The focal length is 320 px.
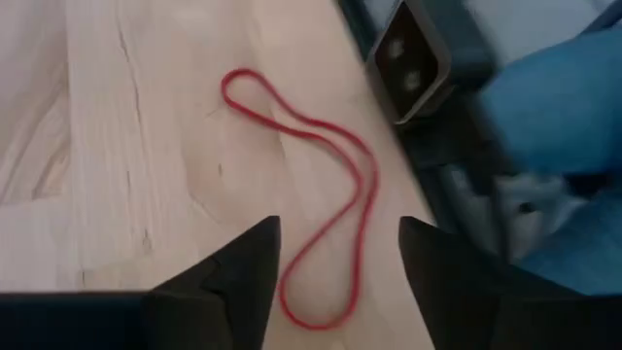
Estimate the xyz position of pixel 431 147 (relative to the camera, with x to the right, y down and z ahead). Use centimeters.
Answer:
(5.9, -1.5, 15.6)

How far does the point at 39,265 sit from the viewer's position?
0.120m

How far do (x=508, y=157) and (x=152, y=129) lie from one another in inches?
6.10

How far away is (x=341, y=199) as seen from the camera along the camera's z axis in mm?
146

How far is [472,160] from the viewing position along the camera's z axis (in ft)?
0.430

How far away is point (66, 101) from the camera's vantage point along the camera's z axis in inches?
5.82

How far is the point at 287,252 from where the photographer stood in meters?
0.133

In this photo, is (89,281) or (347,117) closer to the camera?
(89,281)

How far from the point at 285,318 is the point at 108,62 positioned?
15.2 cm

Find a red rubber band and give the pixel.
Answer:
(338, 216)

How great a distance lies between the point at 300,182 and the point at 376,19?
0.121m

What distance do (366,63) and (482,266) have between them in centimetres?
13.6

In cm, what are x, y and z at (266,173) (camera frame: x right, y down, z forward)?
(-2.2, -0.2, 14.6)

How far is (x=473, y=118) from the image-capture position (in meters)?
0.126

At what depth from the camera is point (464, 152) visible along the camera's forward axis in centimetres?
13.4

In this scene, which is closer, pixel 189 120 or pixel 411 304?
pixel 411 304

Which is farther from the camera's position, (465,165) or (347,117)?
(347,117)

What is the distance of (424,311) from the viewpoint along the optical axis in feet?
0.291
